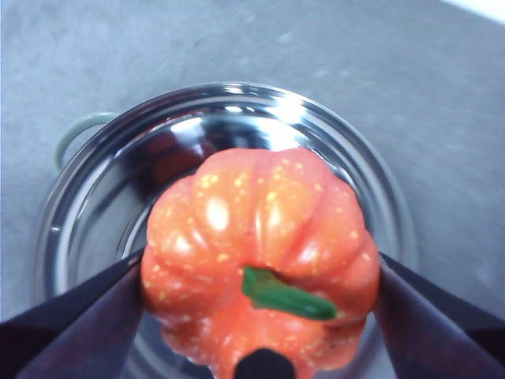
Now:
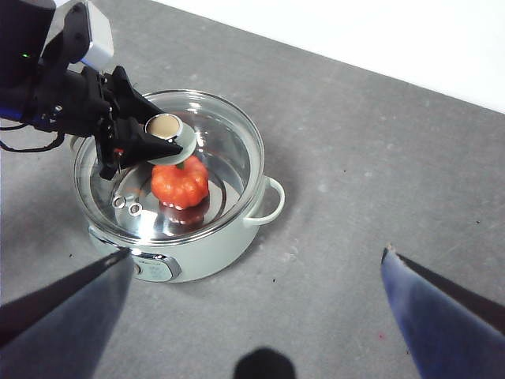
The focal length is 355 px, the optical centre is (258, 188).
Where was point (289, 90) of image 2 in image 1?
[442, 73]
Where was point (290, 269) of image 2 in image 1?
out of view
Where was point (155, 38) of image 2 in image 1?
out of view
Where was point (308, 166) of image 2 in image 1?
[465, 220]
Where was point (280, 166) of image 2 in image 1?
[412, 212]
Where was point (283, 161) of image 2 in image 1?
[419, 204]
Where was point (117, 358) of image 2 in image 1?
out of view
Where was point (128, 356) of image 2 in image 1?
out of view
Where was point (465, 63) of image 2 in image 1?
out of view
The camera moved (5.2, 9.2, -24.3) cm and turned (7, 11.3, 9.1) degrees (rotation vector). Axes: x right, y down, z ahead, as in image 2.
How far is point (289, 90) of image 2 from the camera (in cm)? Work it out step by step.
In image 1: (442, 73)
Lens distortion: small
With the camera's turn undone = (442, 73) rotated by (-7, -11.3, -9.1) degrees = (342, 106)
Shift in x = 342 − 289 = 53 px
Pixels from centre = 342 − 258 = 84 px
Depth = (focal length × move right − pixels from centre × move ahead) / shift = (355 × 5.2 − 84 × (-24.3)) / 53 = (1846 − (-2041.2)) / 53 = 3887.2 / 53 = 73.3 cm
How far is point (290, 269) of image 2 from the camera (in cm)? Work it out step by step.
In image 1: out of view, so can't triangulate
Depth by eye ≈ 52.5 cm
